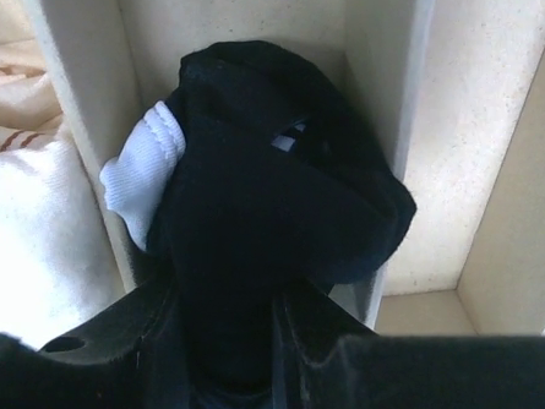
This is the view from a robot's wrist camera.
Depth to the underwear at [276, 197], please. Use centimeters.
9.8 cm.

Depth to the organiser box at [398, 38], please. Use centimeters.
8.5 cm.

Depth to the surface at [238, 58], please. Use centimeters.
11.3 cm.

